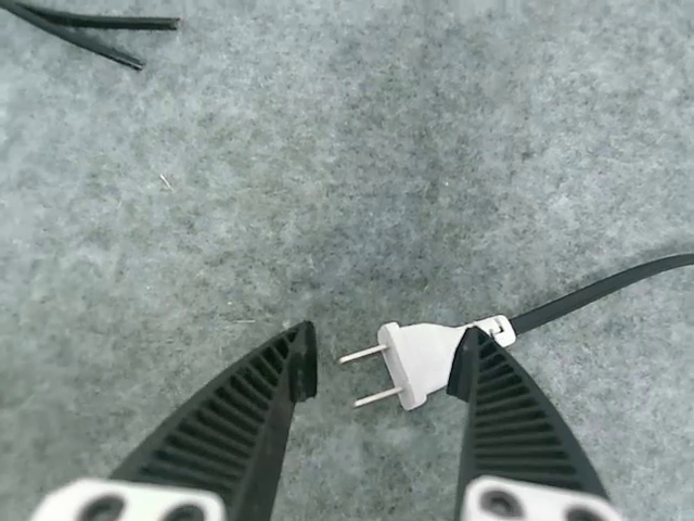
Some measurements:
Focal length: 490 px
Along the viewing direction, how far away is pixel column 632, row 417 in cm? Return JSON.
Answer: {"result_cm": 15.6}
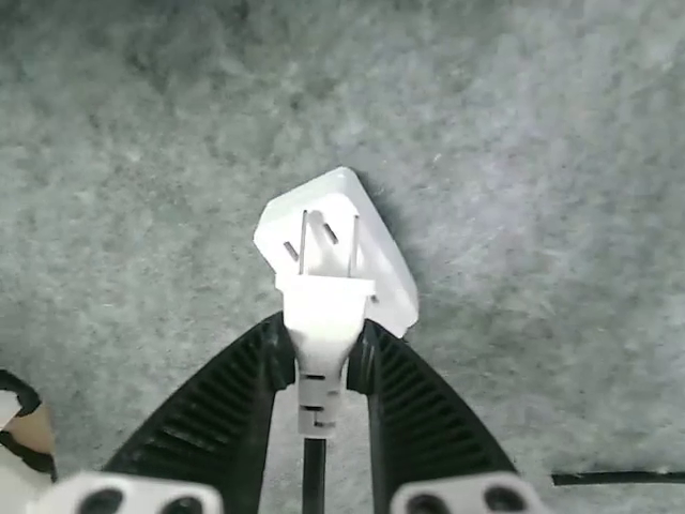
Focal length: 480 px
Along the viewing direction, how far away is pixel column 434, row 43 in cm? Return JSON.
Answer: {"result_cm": 12.1}
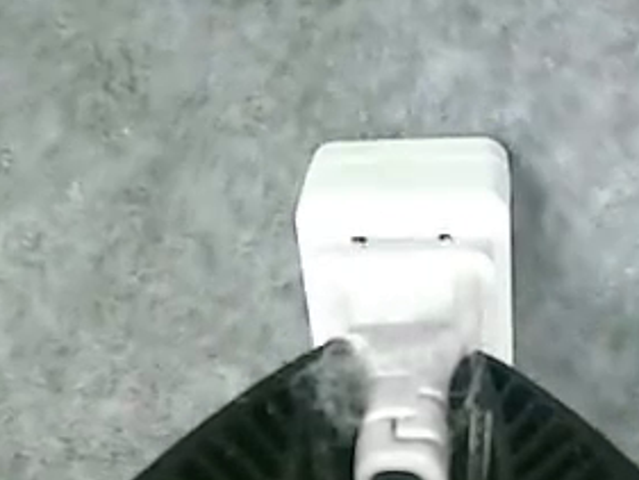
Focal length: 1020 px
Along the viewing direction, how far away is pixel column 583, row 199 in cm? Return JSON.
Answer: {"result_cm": 15.9}
